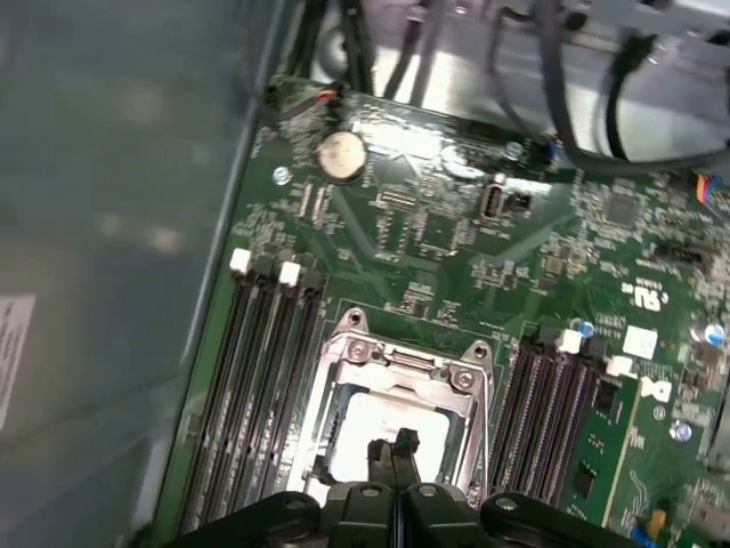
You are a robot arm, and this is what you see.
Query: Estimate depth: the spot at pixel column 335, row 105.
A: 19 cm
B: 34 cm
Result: A
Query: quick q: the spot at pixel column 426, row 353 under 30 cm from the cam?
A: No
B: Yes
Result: B
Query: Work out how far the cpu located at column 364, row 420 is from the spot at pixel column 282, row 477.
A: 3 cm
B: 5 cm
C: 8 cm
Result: B
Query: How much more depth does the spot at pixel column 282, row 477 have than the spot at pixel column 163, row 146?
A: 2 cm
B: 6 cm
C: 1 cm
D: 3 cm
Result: B
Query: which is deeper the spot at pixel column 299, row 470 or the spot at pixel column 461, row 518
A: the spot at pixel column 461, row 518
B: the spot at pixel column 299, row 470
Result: B
